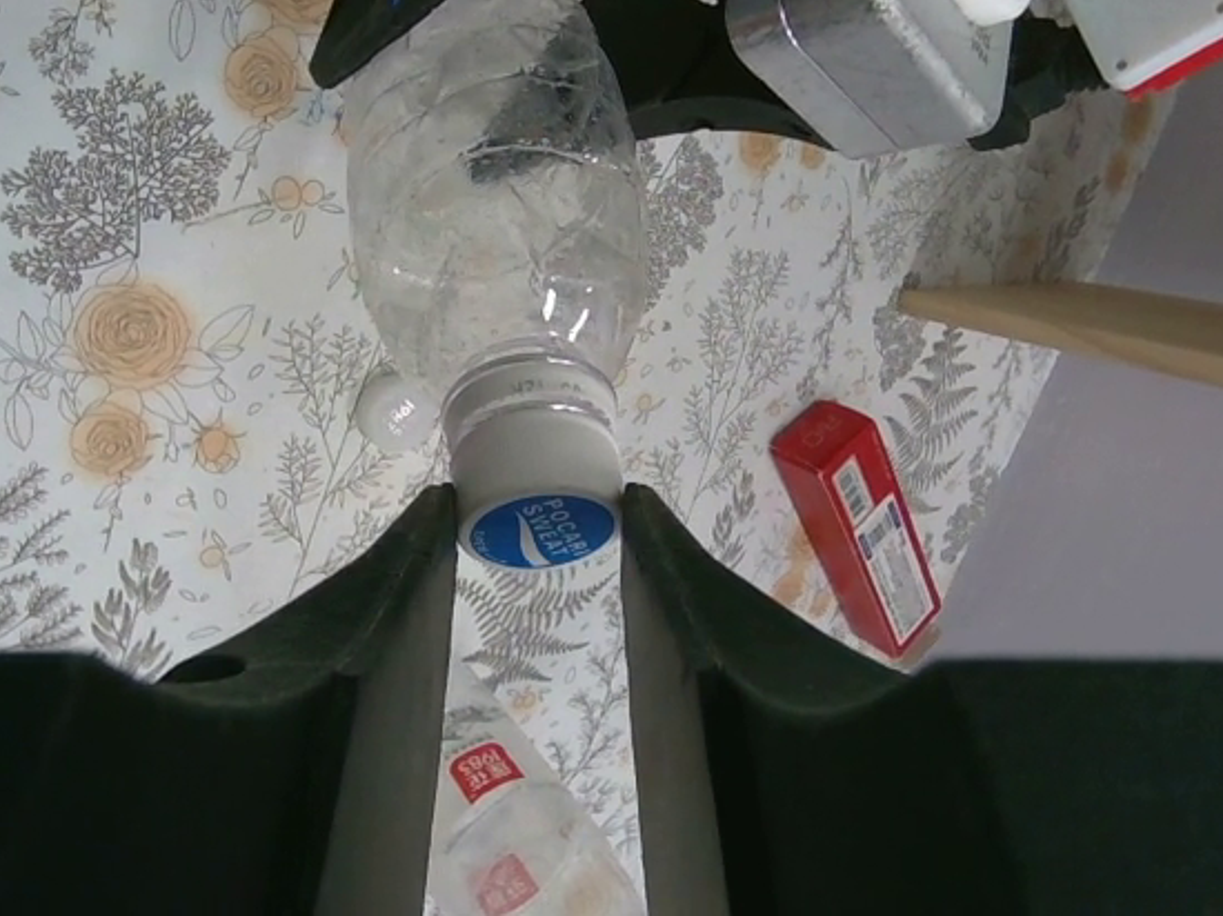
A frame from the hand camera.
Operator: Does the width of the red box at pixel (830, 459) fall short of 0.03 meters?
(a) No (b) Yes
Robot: (a) No
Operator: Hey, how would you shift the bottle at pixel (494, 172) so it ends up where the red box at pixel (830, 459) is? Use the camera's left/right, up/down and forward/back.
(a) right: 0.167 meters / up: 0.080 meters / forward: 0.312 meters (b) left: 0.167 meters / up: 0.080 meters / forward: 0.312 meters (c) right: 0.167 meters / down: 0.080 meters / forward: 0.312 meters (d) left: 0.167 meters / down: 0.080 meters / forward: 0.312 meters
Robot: (c) right: 0.167 meters / down: 0.080 meters / forward: 0.312 meters
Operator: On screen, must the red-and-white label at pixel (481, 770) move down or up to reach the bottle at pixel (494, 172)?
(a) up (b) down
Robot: (a) up
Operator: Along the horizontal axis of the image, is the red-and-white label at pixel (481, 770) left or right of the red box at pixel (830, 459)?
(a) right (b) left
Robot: (b) left
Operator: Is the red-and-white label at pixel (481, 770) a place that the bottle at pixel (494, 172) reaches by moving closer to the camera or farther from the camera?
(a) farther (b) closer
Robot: (a) farther
